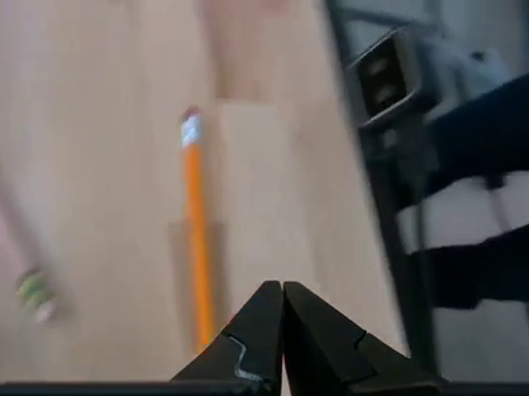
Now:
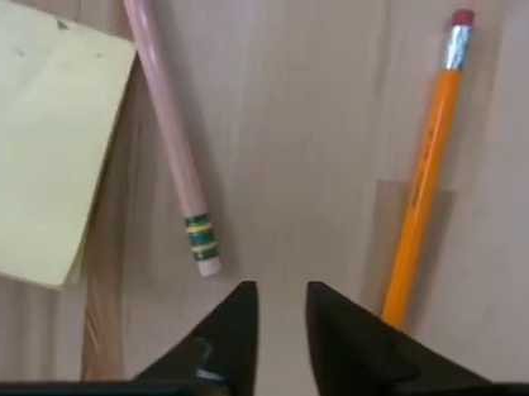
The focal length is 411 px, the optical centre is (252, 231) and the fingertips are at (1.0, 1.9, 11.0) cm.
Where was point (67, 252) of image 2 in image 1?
out of view
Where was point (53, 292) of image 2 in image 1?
out of view
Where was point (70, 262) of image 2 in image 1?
out of view
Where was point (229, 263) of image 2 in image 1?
[63, 306]
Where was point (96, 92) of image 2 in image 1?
out of view
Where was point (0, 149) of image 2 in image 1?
out of view
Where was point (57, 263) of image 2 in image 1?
out of view
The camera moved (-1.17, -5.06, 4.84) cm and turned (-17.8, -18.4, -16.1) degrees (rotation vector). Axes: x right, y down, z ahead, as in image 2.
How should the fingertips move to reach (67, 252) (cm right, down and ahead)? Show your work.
Same point in image 1: out of view, so can't triangulate
Depth ≈ 11.8 cm
Right of the camera = (x - centre x) * depth / focal length = (67 - 252) * 11.8 / 411 = -5.3 cm
Down from the camera = (y - centre y) * depth / focal length = (252 - 231) * 11.8 / 411 = 0.6 cm
Offset = (right, down, depth) - fingertips = (-5.3, 0.6, 11.8) - (1.0, 1.9, 11.0) = (-6.3, -1.3, 0.8) cm
Between the fingers? no
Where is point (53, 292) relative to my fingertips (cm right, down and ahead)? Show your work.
Same point in image 1: out of view, so can't triangulate
Depth ≈ 13.1 cm
Right of the camera = (x - centre x) * depth / focal length = (53 - 252) * 13.1 / 411 = -6.3 cm
Down from the camera = (y - centre y) * depth / focal length = (292 - 231) * 13.1 / 411 = 1.9 cm
Offset = (right, down, depth) - fingertips = (-6.3, 1.9, 13.1) - (1.0, 1.9, 11.0) = (-7.3, 0.0, 2.1) cm
Between the fingers? no
